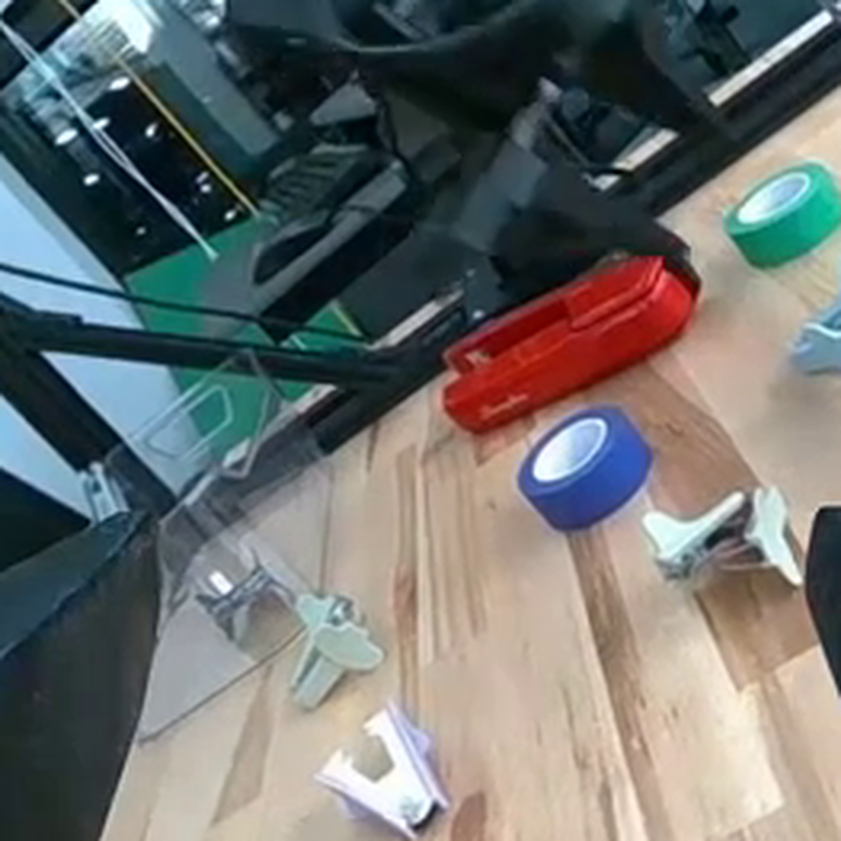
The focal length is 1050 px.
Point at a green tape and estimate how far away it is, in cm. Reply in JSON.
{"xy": [781, 212], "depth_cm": 55.1}
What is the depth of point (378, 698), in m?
0.487
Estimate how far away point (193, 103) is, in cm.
360.3
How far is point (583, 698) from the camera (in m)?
0.393
